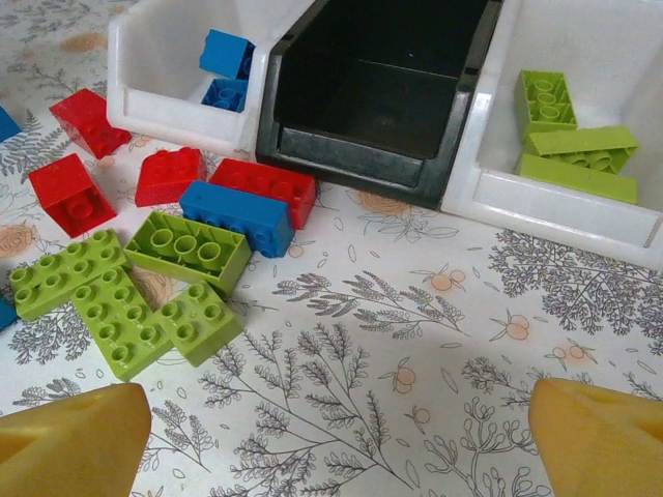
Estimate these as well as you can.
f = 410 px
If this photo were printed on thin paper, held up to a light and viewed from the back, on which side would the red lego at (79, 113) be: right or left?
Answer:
right
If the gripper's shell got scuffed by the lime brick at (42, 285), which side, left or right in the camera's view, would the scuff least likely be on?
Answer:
right
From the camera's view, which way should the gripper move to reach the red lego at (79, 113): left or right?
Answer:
left
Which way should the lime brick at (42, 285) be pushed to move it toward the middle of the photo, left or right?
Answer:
right
